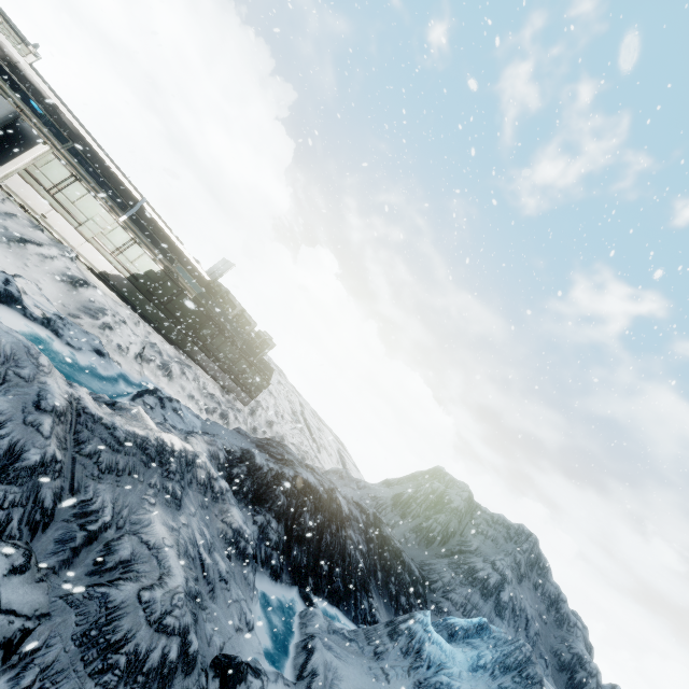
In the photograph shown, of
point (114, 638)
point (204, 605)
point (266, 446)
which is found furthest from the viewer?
point (266, 446)

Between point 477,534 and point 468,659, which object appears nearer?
point 468,659

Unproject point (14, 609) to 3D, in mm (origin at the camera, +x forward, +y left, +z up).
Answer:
(4312, 4131, -3322)

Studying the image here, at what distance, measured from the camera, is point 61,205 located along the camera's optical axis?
16.9 metres

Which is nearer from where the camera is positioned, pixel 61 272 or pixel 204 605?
pixel 204 605

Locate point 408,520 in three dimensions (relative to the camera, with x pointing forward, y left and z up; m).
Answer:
(30.59, -5.69, -15.63)

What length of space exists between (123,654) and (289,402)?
42943 millimetres

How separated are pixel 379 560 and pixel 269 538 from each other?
38.4ft

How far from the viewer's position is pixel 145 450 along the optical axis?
7695mm

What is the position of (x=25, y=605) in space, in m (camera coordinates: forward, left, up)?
(4.45, 4.13, -3.37)

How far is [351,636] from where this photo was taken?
417 inches

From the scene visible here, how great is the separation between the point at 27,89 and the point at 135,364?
14.1 m

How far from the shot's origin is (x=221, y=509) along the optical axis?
10148 millimetres

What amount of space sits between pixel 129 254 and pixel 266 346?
35.5 feet

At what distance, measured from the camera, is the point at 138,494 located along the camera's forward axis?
23.1 ft

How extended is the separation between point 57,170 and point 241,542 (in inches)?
736

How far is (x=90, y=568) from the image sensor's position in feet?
17.8

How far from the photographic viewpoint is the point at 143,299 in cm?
2017

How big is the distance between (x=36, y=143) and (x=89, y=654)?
20.5 metres

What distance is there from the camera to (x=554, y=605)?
29.1 meters

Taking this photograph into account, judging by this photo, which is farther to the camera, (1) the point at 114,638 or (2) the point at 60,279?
(2) the point at 60,279

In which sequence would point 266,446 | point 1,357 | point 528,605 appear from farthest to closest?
point 528,605, point 266,446, point 1,357

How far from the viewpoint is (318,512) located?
52.0 feet
